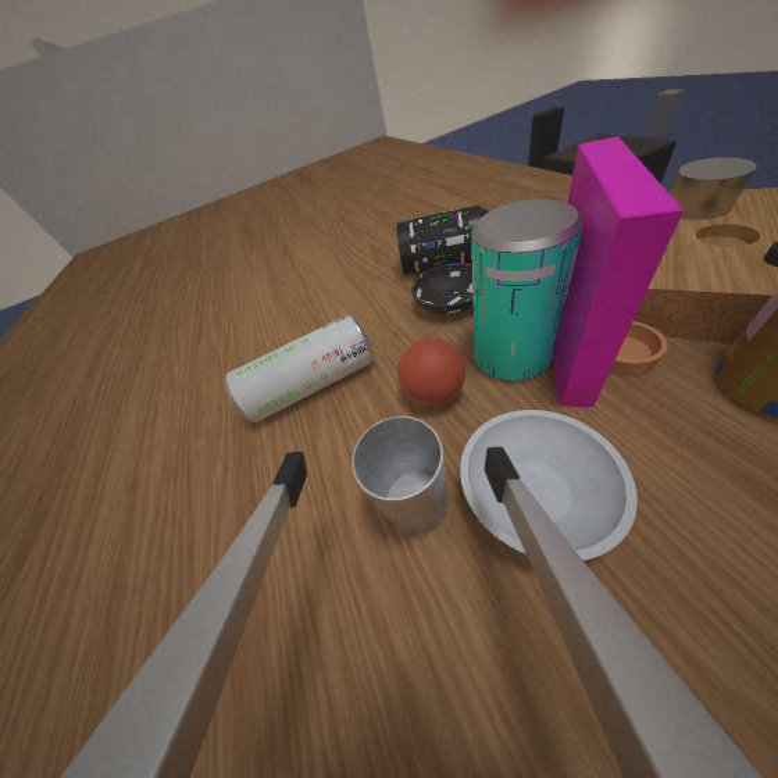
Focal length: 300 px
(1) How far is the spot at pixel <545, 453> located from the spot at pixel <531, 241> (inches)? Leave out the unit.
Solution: 5.4
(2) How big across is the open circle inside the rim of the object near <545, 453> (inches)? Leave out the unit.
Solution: 3.3
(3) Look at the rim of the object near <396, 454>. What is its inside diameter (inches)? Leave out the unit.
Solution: 1.9
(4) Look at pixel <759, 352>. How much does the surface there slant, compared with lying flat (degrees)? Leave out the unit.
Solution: 90
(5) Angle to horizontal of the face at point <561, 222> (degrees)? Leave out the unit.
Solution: 1
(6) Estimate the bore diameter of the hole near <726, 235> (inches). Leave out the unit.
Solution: 1.6
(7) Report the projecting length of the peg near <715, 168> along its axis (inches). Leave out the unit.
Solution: 1.3
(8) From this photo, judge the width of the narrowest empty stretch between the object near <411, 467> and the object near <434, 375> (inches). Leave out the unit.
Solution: 1.9
